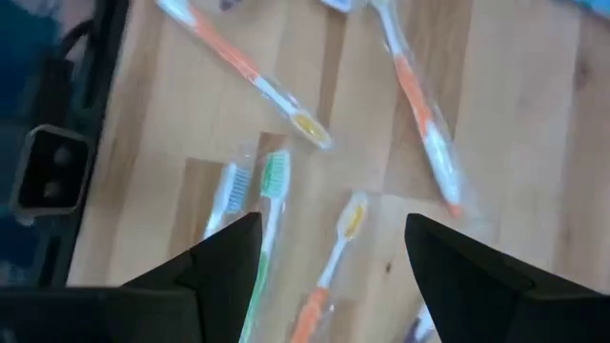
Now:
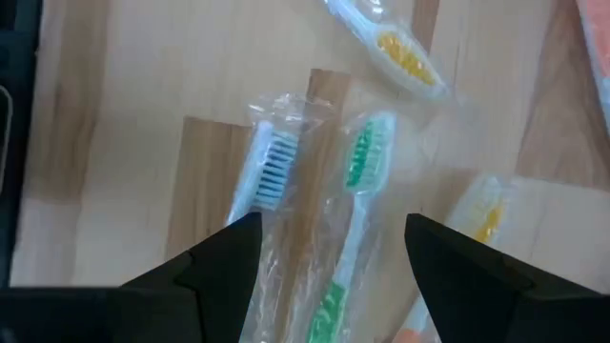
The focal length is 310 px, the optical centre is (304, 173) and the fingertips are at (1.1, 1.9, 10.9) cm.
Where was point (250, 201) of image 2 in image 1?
[225, 209]
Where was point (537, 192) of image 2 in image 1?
[394, 203]
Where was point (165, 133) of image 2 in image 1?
[175, 167]
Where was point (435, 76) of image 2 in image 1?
[327, 138]
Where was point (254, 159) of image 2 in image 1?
[226, 183]
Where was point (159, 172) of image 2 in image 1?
[170, 191]
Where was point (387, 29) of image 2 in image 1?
[300, 112]
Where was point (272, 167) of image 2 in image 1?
[236, 189]
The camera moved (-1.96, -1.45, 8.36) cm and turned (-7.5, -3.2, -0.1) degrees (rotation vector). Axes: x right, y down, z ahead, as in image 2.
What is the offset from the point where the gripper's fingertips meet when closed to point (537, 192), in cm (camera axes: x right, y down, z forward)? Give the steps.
Match in image 1: (394, 203)
Lens distortion: small
Without the rotation = (394, 203) rotated by (7.5, 3.2, 0.1) degrees = (413, 163)
Parallax in x = 413 - 537 = -124 px
Pixels from centre = 413 - 304 = 109 px
Depth = (focal length * move right - pixels from centre * move ahead) / parallax = (310 * (-1.96) - 109 * 8.36) / (-124) = (-607.6 - 911.24) / (-124) = -1518.84 / (-124) = 12.2 cm
Right of the camera = (x - centre x) * depth / focal length = (537 - 304) * 12.2 / 310 = 9.2 cm
Down from the camera = (y - centre y) * depth / focal length = (192 - 173) * 12.2 / 310 = 0.7 cm
From the fingertips = (right, down, depth) - fingertips = (9.2, 0.7, 12.2) - (1.1, 1.9, 10.9) = (8.1, -1.2, 1.3) cm
Is that point where the fingertips would close? no
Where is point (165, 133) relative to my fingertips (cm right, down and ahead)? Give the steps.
Match in image 1: (175, 167)
Lens distortion: small
Without the rotation = (175, 167) rotated by (7.5, 3.2, 0.1) degrees = (194, 126)
Parallax in x = 194 - 165 = 29 px
Pixels from centre = 194 - 304 = -110 px
Depth = (focal length * move right - pixels from centre * move ahead) / parallax = (310 * (-1.96) - (-110) * 8.36) / 29 = (-607.6 - (-919.6)) / 29 = 312 / 29 = 10.8 cm
Right of the camera = (x - centre x) * depth / focal length = (165 - 304) * 10.8 / 310 = -4.8 cm
Down from the camera = (y - centre y) * depth / focal length = (133 - 173) * 10.8 / 310 = -1.4 cm
From the fingertips = (right, down, depth) - fingertips = (-4.8, -1.4, 10.8) - (1.1, 1.9, 10.9) = (-5.9, -3.3, -0.1) cm
Is that point where the fingertips would close? no
